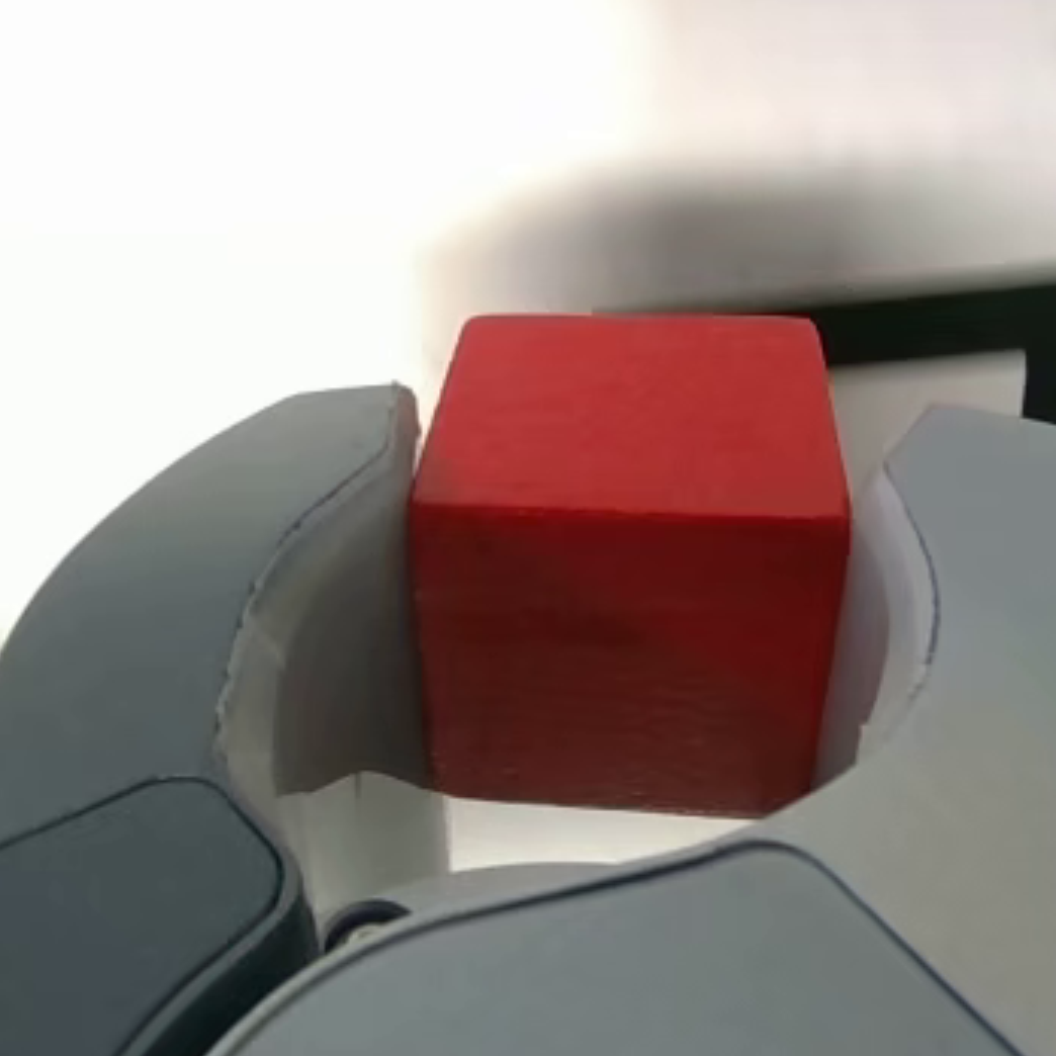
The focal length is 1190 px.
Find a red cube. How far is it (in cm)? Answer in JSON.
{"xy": [626, 508], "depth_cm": 10.3}
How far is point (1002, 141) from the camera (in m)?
0.199
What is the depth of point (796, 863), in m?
0.061
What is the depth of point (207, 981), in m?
0.064
